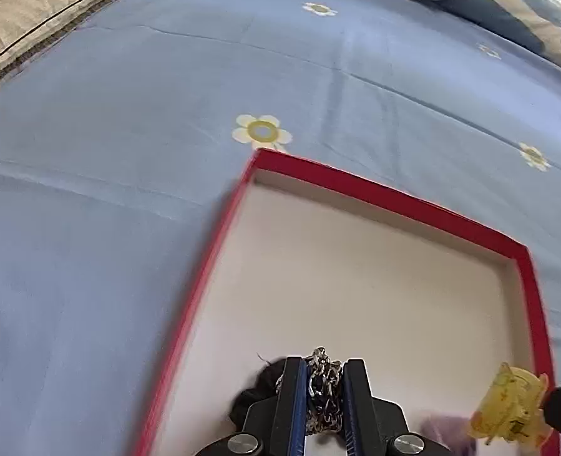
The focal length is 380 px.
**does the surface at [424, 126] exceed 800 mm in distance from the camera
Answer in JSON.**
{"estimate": false}

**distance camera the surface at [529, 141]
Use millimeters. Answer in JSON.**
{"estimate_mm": 397}

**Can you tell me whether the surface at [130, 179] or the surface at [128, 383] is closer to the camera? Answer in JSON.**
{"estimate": "surface at [128, 383]"}

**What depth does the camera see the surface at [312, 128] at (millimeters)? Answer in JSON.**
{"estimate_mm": 309}

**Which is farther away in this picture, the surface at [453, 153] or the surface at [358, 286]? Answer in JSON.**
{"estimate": "surface at [453, 153]"}

